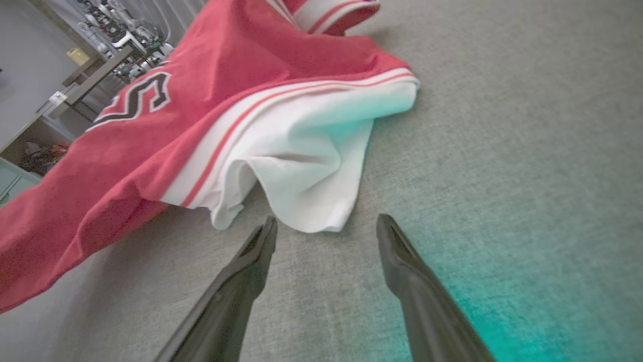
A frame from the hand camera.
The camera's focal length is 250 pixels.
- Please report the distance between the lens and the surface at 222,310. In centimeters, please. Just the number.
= 7
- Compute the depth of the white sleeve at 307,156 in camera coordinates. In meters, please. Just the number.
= 0.12
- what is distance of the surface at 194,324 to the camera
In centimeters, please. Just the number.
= 6
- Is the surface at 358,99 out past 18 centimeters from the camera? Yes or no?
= no
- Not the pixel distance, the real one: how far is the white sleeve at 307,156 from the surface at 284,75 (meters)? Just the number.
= 0.05
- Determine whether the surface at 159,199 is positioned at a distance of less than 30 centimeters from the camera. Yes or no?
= yes
